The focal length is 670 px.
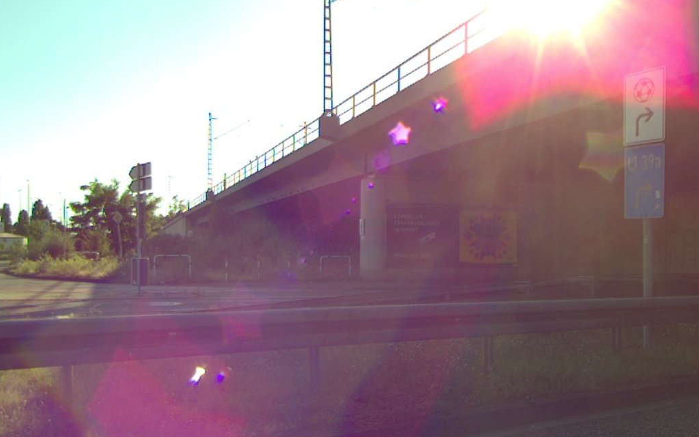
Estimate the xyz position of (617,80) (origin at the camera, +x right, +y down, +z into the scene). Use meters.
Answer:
(3.47, -1.73, 8.90)

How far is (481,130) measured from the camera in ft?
72.5

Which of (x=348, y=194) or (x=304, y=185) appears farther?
(x=348, y=194)

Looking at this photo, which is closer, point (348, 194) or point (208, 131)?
point (348, 194)

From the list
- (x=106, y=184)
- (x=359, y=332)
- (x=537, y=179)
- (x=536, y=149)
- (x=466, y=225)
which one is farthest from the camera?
(x=106, y=184)

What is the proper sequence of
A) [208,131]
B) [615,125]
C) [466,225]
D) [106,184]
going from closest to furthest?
[615,125], [466,225], [106,184], [208,131]

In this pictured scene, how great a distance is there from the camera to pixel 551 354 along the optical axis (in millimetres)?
7166

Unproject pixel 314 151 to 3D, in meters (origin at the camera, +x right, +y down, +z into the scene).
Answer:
(-1.89, -3.49, 36.33)

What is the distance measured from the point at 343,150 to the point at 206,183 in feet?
123

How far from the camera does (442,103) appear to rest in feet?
81.7

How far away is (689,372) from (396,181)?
2432 centimetres

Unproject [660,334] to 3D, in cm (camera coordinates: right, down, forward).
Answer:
(437, 156, 956)

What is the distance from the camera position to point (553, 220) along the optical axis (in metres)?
35.5

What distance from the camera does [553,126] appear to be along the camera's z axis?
21.6 metres

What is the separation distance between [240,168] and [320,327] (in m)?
49.2

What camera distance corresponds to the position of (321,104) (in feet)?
99.6

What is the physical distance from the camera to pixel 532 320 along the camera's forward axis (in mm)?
6661

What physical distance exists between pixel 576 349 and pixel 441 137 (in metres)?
18.1

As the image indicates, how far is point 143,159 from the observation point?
18213 mm

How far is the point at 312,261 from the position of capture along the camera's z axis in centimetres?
3359

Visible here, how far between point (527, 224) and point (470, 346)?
28023 mm

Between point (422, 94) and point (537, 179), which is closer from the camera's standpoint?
point (422, 94)

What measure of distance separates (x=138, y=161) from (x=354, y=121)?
37.4 feet
